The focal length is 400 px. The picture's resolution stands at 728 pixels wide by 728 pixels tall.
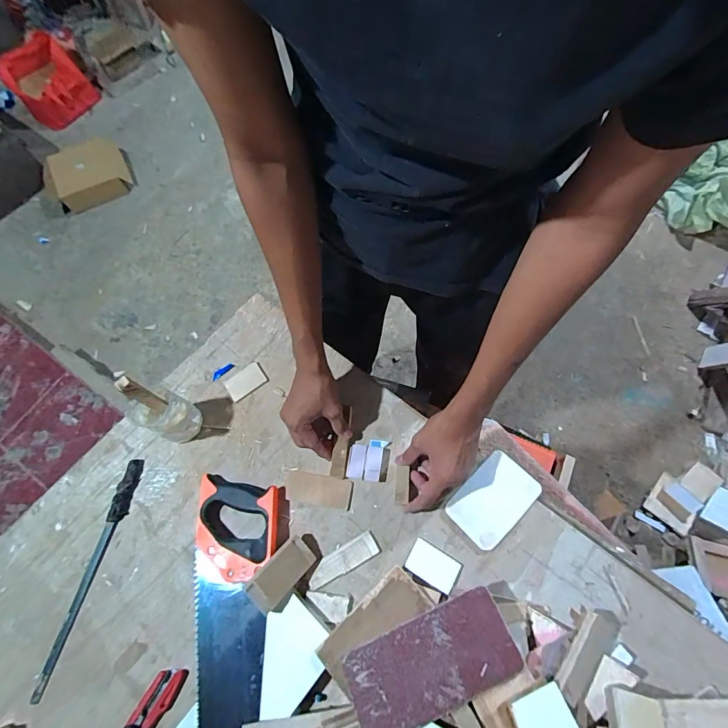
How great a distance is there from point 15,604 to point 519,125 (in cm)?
82.3

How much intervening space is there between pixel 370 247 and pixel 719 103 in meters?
0.313

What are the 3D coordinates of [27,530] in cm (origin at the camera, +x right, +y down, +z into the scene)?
(-50.7, 25.1, 59.8)

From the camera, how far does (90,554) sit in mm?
580

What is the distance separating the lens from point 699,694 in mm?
462

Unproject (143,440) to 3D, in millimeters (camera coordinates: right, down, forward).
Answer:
(-356, 124, 641)

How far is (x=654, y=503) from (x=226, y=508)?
1242mm

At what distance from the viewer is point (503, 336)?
433 millimetres

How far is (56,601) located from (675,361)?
1713 mm

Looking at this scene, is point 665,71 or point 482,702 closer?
point 665,71

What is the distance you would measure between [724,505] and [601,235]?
4.020ft

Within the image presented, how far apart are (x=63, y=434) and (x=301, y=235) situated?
1262mm

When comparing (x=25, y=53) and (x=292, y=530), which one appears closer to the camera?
(x=292, y=530)

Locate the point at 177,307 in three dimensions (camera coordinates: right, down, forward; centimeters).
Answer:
(-73.4, -22.2, 156.5)

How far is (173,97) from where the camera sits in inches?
79.97

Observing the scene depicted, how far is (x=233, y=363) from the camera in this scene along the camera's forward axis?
68.1cm

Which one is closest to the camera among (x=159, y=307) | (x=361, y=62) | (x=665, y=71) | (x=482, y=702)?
(x=665, y=71)

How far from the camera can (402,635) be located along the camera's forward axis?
47.2 cm

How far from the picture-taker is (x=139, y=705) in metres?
0.498

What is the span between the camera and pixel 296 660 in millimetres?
495

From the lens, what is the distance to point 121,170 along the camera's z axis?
1.840m

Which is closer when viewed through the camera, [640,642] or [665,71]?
[665,71]

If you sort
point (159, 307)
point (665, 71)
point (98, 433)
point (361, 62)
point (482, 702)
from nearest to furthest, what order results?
1. point (665, 71)
2. point (361, 62)
3. point (482, 702)
4. point (98, 433)
5. point (159, 307)
